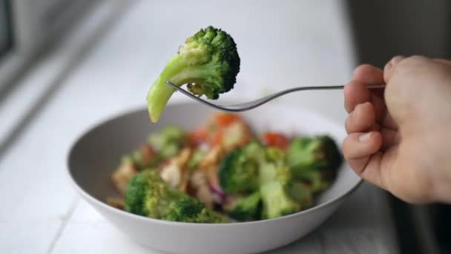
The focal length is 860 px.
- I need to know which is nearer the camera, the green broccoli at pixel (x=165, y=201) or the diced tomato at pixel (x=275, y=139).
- the green broccoli
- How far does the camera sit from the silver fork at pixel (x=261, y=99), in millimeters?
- 566 millimeters
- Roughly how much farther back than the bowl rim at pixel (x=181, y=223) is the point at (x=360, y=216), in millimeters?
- 100 millimeters
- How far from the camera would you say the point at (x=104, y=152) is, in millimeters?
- 708 millimeters
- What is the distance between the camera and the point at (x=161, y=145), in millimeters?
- 725 millimeters
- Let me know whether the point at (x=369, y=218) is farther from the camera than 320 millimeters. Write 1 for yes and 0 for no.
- 1
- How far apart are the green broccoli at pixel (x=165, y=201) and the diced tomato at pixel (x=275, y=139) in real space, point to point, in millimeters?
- 152 millimeters
